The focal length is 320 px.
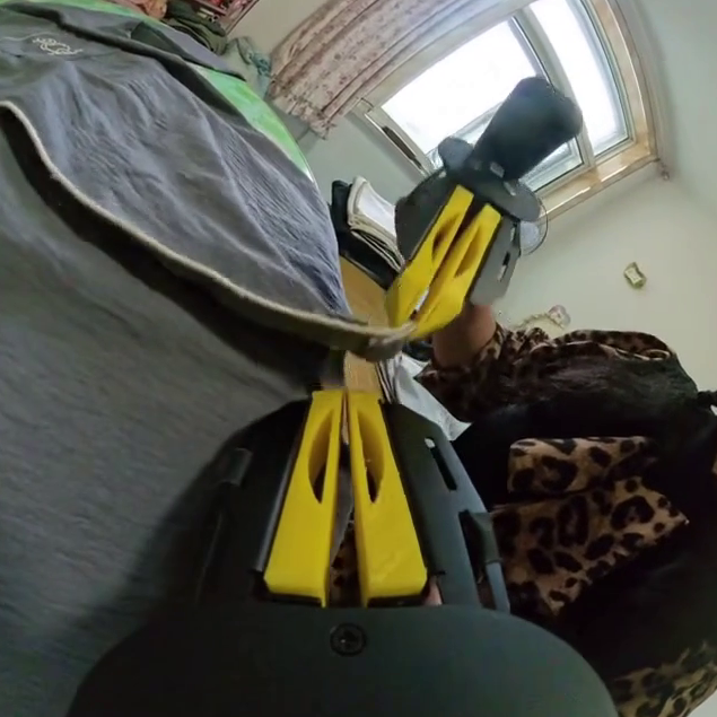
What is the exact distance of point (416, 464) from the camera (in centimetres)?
8.6

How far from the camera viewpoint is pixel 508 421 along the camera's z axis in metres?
0.287

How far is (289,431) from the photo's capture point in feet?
0.321

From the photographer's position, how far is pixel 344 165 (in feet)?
6.228

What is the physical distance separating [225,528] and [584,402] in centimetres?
29.8

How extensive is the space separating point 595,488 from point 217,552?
0.904ft

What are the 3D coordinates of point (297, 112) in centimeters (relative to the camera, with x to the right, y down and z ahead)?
(-29.7, -134.2, 142.8)

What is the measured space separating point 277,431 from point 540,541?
0.761 feet

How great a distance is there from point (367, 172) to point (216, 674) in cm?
234.0

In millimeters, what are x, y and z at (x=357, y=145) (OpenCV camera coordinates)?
(15, -1359, 1794)

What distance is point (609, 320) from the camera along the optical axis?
1.914m

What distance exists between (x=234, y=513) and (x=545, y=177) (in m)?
3.109

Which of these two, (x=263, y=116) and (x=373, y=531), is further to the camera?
(x=263, y=116)

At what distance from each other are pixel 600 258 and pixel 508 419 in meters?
2.617

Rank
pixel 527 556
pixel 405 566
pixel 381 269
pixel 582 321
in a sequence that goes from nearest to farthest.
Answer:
pixel 405 566
pixel 527 556
pixel 381 269
pixel 582 321

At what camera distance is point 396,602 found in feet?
0.177

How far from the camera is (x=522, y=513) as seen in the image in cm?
21.8

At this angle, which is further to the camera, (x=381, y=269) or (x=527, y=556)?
(x=381, y=269)

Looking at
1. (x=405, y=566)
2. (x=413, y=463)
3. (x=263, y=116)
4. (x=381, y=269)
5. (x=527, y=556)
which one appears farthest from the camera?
(x=381, y=269)

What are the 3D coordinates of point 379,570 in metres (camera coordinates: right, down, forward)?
(0.005, 0.045, 0.058)

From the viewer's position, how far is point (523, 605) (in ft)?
0.560

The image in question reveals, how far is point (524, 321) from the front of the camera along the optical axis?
235.3 cm

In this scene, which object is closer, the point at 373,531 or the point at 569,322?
the point at 373,531
